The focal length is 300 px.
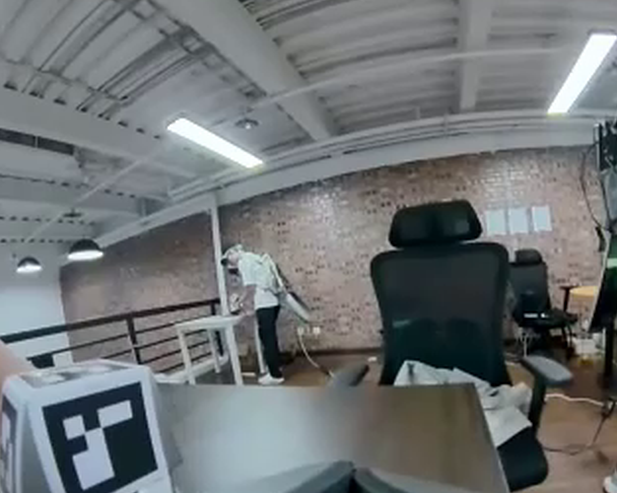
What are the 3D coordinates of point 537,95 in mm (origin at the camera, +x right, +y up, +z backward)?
(2554, 1924, -2818)

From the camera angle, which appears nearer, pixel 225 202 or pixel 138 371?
pixel 138 371

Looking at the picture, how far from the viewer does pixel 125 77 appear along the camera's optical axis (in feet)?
7.840

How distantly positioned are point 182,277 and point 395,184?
3.510 meters

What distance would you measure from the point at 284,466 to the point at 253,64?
2512 millimetres

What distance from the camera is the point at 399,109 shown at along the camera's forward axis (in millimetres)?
3459

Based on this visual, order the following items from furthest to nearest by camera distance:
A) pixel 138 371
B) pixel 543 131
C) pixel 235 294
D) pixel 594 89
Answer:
pixel 235 294 → pixel 543 131 → pixel 594 89 → pixel 138 371

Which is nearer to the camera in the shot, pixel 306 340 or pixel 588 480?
pixel 588 480

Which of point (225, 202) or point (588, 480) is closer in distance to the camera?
point (588, 480)

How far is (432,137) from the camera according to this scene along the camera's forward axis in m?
3.397

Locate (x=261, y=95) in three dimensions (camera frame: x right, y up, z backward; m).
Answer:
(-0.504, 1.556, -3.043)

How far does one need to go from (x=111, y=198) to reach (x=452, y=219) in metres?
5.223

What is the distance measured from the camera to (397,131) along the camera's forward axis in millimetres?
3223

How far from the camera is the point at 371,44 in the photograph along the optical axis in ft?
7.917

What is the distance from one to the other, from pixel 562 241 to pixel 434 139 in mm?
1948

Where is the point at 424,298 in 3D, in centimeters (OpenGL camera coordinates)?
(40.6, -17.5, -97.4)

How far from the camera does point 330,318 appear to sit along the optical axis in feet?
12.377

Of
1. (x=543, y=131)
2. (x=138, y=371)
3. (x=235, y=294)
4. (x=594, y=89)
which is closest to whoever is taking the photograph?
(x=138, y=371)

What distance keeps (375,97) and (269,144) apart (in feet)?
5.147

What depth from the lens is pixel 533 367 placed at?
2.016 feet

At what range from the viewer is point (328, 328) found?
12.381ft

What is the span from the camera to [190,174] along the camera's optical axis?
4023 mm

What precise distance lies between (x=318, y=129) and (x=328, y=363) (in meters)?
2.721
